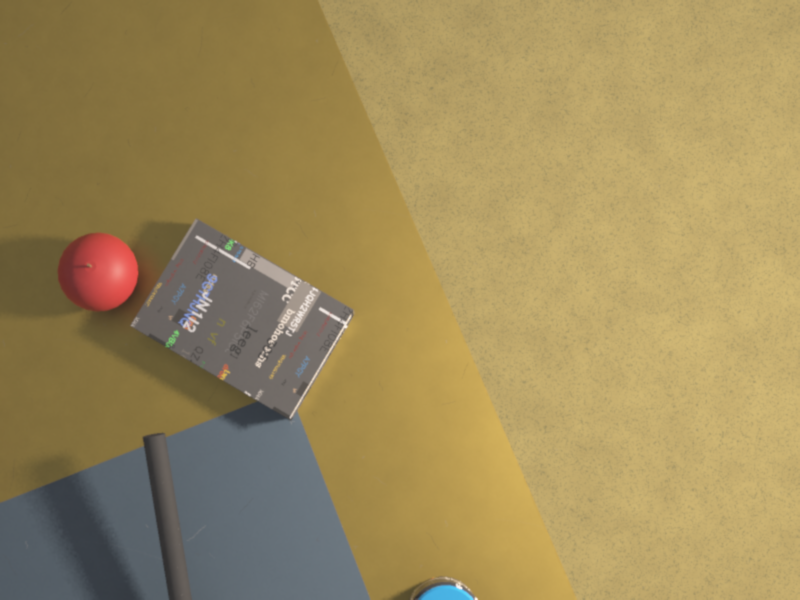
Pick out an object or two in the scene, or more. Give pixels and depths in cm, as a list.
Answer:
- book (243,319): 150.1 cm

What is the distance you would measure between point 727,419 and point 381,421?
37.86 inches

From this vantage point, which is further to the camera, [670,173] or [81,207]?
[670,173]

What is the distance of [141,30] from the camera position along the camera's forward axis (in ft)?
5.168

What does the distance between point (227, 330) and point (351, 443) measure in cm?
16.8

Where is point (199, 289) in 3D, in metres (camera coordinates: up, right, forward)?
(0.010, -0.199, 1.504)

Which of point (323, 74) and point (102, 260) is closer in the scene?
point (102, 260)

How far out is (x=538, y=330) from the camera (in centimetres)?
234.5

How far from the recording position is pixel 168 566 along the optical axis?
1.452 m

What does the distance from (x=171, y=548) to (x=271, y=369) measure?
19.8 centimetres

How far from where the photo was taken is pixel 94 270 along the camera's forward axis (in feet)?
4.820

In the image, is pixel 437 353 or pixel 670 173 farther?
pixel 670 173

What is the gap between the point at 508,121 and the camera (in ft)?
7.838

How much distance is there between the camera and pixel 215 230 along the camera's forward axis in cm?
151.3

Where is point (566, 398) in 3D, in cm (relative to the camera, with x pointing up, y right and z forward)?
(-15.2, 25.6, 233.2)

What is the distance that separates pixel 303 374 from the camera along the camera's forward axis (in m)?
1.493

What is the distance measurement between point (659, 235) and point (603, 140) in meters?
0.174

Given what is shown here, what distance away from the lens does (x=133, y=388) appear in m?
1.526
